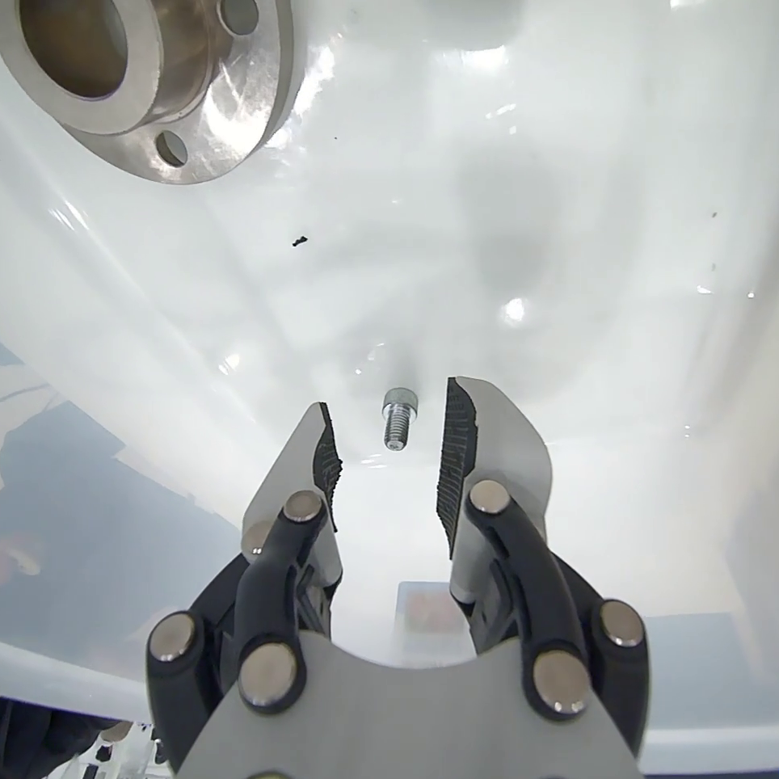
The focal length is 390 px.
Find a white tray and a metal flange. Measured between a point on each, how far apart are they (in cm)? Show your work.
White tray: at (649, 242), depth ~ 9.2 cm
Metal flange: at (196, 137), depth ~ 7.6 cm
Gap across the image ~ 10.3 cm
Depth gap = 9.2 - 7.6 = 1.6 cm
Straight-line distance = sqrt(gap across the image**2 + depth gap**2) = sqrt(10.3**2 + 1.6**2) = 10.4 cm
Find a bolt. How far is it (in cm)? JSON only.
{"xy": [398, 421], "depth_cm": 13.5}
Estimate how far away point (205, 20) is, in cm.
5.9
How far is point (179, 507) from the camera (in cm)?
23.0
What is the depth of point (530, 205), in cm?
8.9
